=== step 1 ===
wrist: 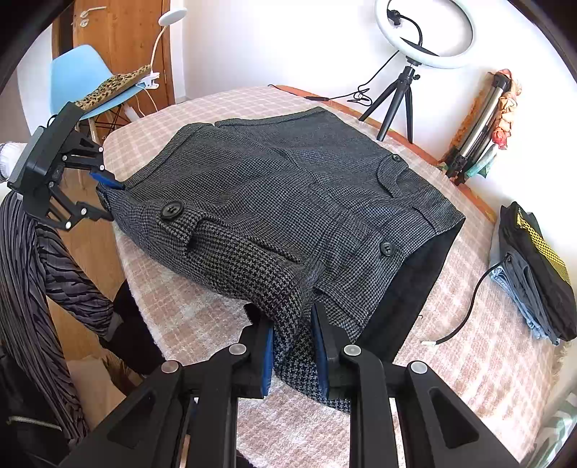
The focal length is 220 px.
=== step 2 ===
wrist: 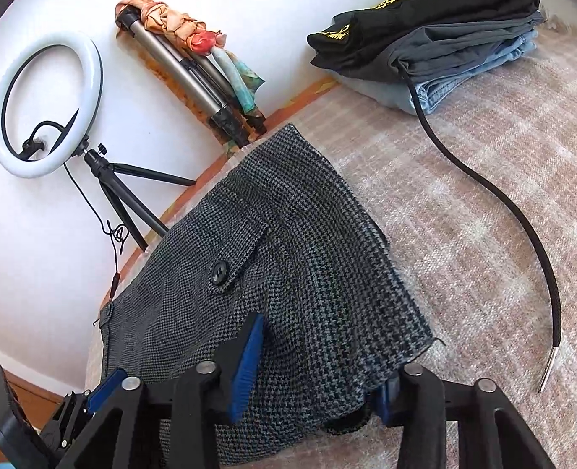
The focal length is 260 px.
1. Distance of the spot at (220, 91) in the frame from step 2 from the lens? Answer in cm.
30.4
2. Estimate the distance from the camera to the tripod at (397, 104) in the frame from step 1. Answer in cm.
37.1
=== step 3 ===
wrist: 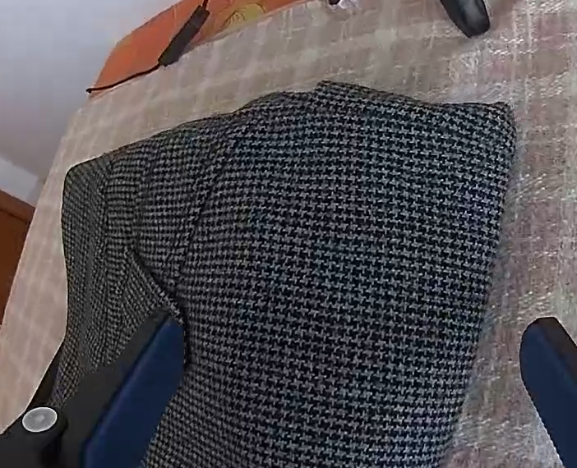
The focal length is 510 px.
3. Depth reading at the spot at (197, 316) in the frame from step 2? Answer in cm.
18.3
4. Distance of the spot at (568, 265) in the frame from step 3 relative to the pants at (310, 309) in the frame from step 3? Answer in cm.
7.1
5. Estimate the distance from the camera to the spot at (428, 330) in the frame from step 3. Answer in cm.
12.9
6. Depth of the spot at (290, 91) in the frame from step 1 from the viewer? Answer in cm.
59.8
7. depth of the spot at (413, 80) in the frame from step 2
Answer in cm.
13.8
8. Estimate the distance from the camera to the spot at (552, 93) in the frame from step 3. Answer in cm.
14.3
